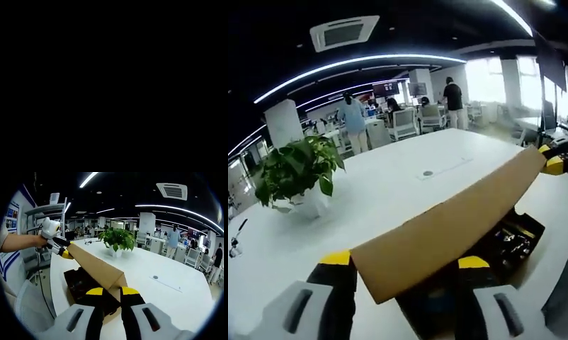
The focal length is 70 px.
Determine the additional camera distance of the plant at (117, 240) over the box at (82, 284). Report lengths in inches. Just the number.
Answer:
12.6
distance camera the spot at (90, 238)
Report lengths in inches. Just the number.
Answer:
67.4
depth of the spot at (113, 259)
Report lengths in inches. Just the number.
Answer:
27.7
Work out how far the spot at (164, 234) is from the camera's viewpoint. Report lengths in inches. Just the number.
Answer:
163.4
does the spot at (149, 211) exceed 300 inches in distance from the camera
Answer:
No.
